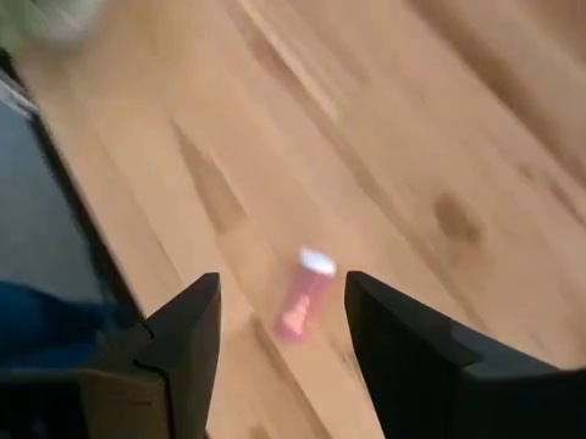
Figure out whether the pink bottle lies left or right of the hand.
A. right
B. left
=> A
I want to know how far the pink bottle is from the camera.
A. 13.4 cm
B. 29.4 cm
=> B
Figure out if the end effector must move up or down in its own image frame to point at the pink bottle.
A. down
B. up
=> A
